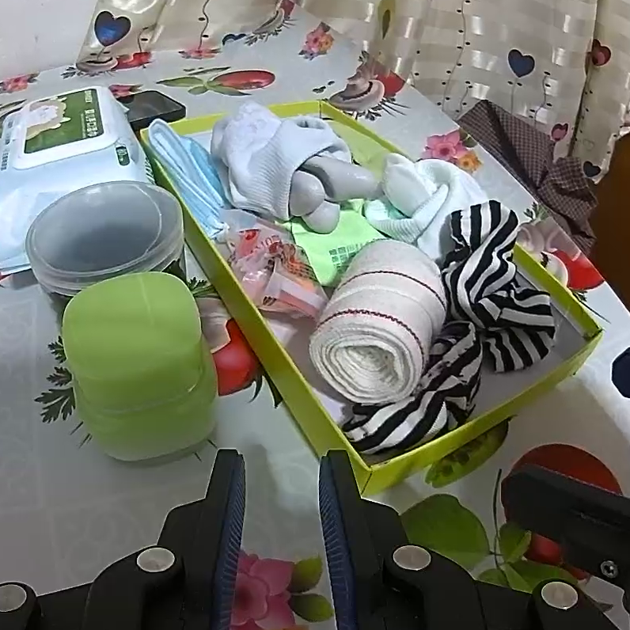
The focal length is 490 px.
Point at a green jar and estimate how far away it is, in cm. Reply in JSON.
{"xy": [137, 355], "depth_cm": 15.0}
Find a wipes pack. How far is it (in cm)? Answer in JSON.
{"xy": [71, 141], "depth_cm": 23.9}
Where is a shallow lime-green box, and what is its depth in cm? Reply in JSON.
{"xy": [502, 409], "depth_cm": 18.1}
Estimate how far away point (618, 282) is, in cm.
84.6
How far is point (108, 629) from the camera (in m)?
0.06
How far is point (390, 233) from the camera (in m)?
0.24
